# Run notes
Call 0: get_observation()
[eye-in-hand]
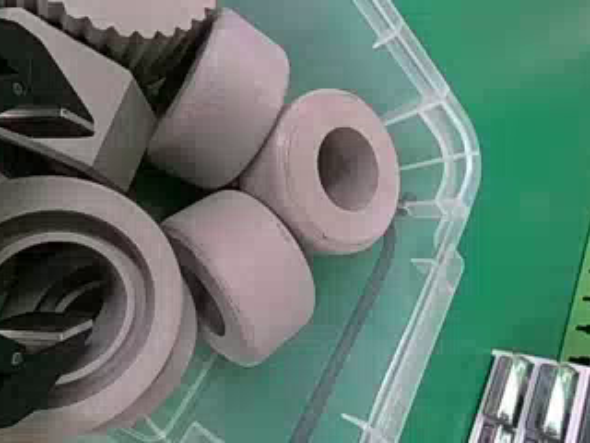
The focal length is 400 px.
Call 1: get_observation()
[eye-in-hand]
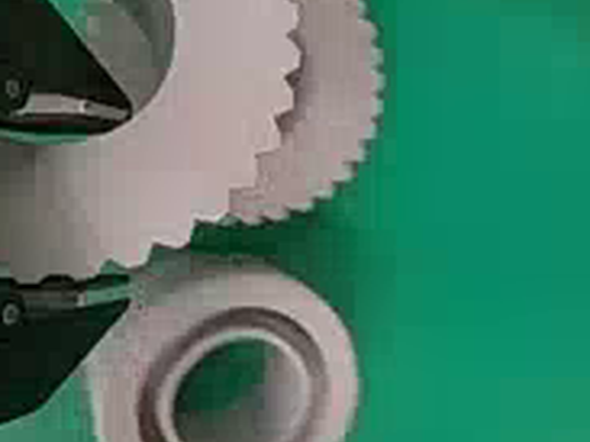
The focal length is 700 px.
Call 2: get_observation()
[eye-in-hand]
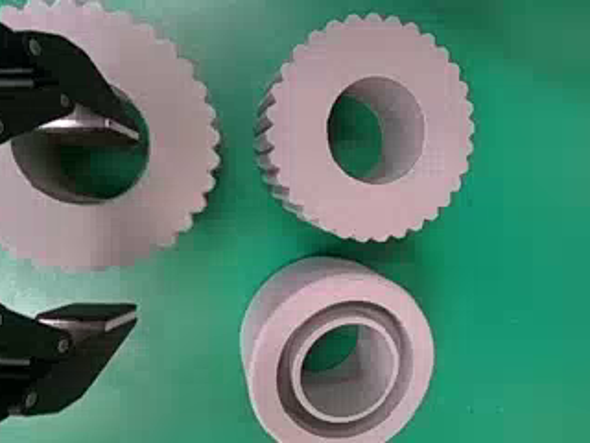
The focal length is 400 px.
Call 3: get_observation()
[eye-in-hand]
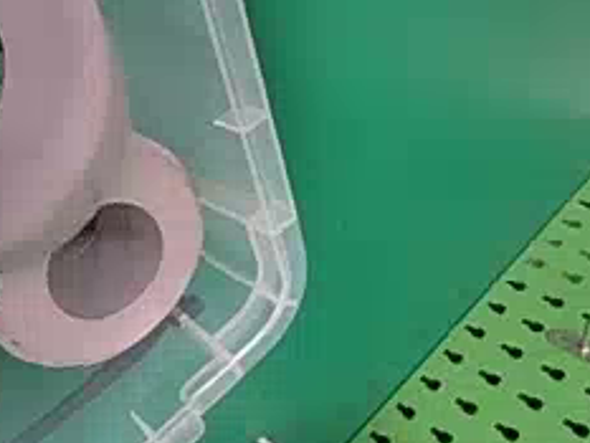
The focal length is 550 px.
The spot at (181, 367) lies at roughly 23.0 cm from the camera.
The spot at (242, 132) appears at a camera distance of 18.5 cm.
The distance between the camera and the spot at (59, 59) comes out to 12.1 cm.
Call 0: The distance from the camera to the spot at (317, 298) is 26.4 cm.
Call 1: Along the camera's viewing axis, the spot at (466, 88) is 33.5 cm out.
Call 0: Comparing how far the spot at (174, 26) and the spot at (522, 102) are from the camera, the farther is the spot at (522, 102).
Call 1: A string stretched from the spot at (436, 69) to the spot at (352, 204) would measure 7.7 cm.
